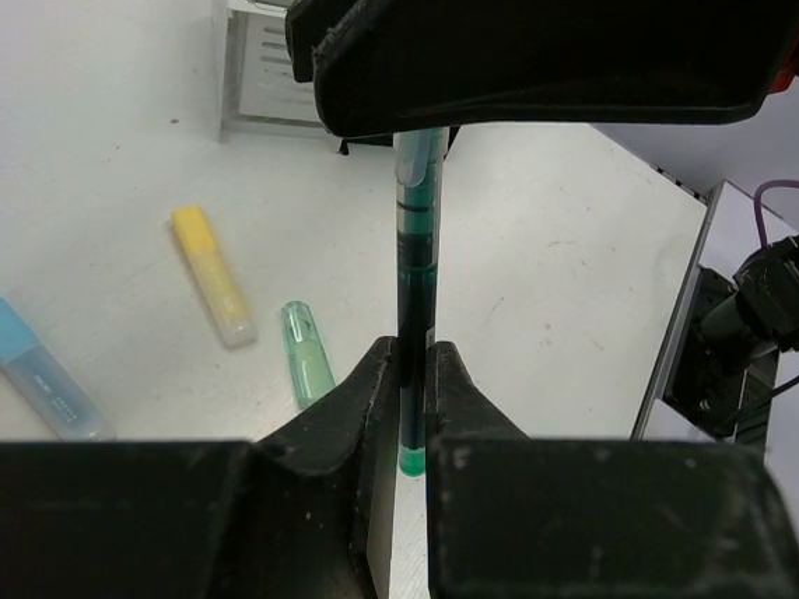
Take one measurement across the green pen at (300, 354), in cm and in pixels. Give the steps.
True span ≈ 2.4 cm
Opposite edges: (289, 358), (322, 347)
Span in the image = √((322 - 289)² + (358 - 347)²) = 35 px
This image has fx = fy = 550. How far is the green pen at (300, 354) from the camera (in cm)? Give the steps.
Distance = focal length · true span / span in the image = 550 · 2.4 / 35 = 37.7 cm
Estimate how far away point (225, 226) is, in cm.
44.0
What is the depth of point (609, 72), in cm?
9.7
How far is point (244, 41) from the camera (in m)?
0.42
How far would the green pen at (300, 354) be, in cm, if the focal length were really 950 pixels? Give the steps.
Distance = focal length · true span / span in the image = 950 · 2.4 / 35 = 65.1 cm
